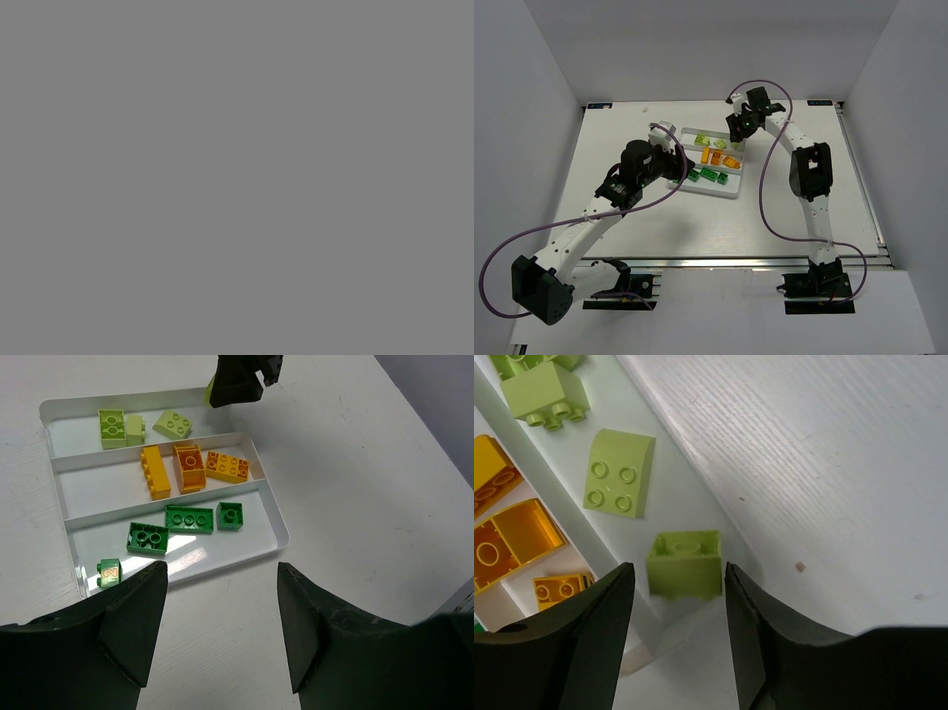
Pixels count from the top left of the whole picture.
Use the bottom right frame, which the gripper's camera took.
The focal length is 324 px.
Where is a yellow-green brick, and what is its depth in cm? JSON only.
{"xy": [685, 565], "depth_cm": 14.8}
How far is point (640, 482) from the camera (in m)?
0.18
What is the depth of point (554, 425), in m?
0.19
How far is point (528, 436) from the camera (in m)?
0.20
